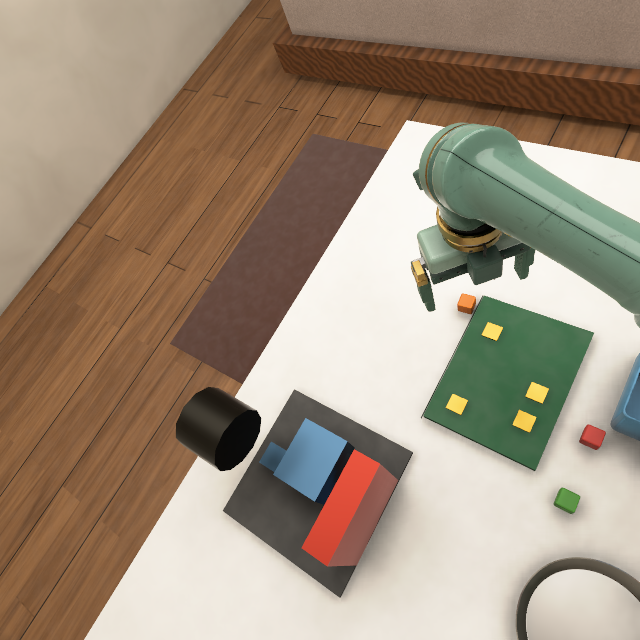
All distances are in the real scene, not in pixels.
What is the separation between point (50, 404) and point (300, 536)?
1.734m

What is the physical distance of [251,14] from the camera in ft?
9.634

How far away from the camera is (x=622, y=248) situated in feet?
1.284

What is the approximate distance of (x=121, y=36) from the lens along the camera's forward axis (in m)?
2.425

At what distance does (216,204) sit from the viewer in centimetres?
230.4

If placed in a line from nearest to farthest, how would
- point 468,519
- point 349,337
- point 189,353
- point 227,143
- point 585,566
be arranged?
point 585,566
point 468,519
point 349,337
point 189,353
point 227,143

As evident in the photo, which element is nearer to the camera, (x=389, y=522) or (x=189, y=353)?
(x=389, y=522)

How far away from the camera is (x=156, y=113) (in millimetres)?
2742

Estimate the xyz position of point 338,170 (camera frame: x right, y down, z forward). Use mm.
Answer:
(83, -672, 2156)

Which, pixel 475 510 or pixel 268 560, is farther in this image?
pixel 268 560

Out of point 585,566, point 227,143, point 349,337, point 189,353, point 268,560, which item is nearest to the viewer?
point 585,566

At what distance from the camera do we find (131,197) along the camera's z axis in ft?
8.265

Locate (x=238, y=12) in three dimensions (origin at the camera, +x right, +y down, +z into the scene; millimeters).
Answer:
(-503, -1897, 2958)

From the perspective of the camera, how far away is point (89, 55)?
233.1 centimetres

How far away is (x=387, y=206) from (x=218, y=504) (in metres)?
0.666

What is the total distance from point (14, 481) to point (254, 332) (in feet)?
3.798

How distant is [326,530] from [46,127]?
95.95 inches

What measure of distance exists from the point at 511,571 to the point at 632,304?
1.464 ft

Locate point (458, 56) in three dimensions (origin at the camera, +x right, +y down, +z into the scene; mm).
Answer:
(559, -1064, 1936)

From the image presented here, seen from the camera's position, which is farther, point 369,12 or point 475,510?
point 369,12

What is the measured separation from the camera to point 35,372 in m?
2.182

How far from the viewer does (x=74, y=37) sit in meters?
2.248

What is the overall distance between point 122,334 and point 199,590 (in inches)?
61.05
